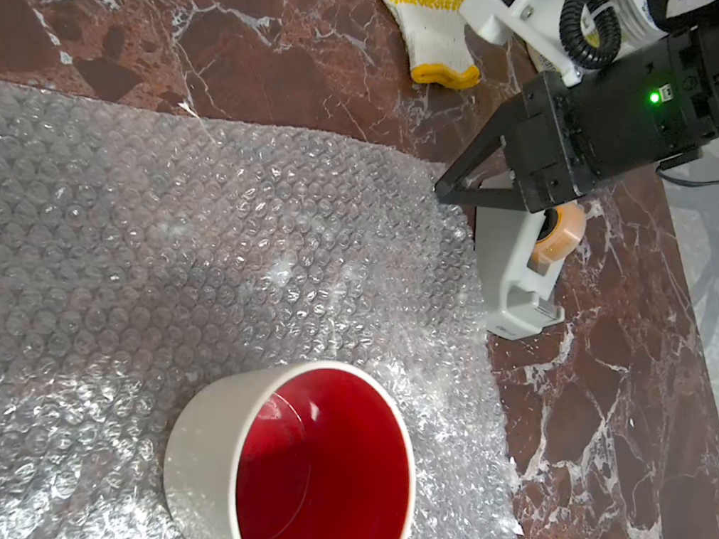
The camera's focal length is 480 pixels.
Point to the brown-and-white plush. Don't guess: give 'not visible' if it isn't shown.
not visible
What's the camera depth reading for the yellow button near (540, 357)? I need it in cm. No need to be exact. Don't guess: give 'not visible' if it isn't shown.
not visible
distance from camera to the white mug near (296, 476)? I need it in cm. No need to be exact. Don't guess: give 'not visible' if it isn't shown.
Approximately 24cm.
